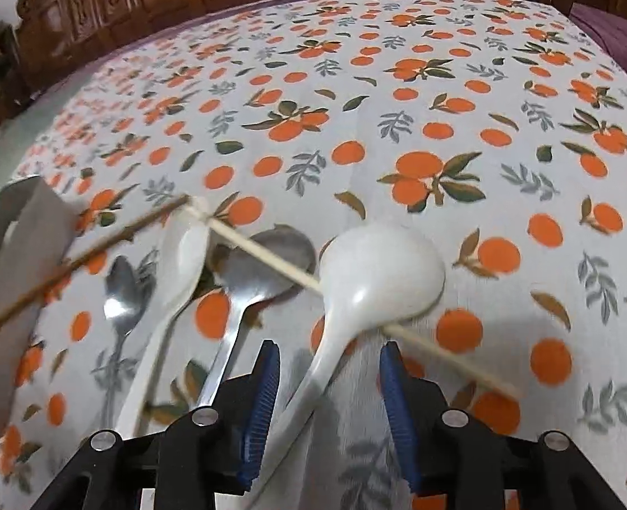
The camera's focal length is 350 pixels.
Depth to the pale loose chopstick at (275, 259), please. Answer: The depth is 0.170 meters.
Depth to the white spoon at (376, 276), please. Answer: The depth is 0.141 meters.
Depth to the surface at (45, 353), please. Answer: The depth is 0.179 meters.
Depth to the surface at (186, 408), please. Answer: The depth is 0.142 meters.
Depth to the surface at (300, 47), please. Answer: The depth is 0.326 meters.
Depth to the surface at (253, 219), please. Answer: The depth is 0.196 meters.
